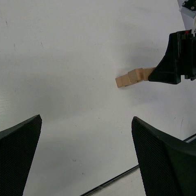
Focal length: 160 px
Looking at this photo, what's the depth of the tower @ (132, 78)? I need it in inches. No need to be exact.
17 in
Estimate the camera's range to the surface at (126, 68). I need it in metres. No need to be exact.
0.53 m
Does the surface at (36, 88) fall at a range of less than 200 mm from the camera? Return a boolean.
False
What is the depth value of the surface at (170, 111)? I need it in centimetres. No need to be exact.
62 cm
